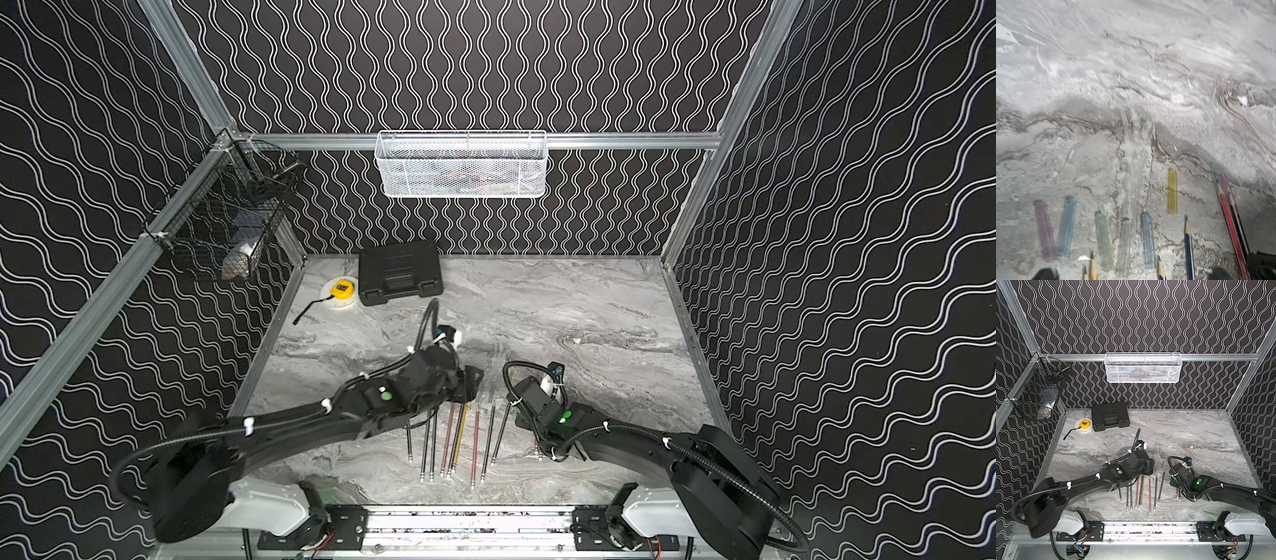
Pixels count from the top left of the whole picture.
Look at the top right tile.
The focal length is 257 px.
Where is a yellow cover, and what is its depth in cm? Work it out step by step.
Location: (1172, 191)
Edges: (1171, 168), (1172, 214)
Size in the image = sqrt((1172 - 1171)^2 + (214 - 168)^2) = 46 px
Real size ≈ 4.9 cm
Distance from the camera = focal length * real size / size in the image = 257 * 4.9 / 46 = 27.4 cm
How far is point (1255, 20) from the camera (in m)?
0.534
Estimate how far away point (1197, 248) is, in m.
0.271
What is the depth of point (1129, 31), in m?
0.368
